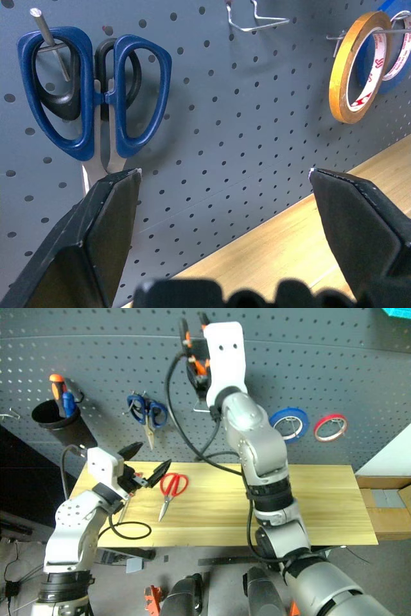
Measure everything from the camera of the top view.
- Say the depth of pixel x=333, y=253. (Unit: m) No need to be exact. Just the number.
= 0.09
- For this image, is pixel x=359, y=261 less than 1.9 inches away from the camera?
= No.
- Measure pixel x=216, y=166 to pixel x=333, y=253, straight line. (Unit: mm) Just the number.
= 184
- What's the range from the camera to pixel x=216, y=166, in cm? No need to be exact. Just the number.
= 27
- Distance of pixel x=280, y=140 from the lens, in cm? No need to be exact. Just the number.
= 30
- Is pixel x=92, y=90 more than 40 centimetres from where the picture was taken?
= No.
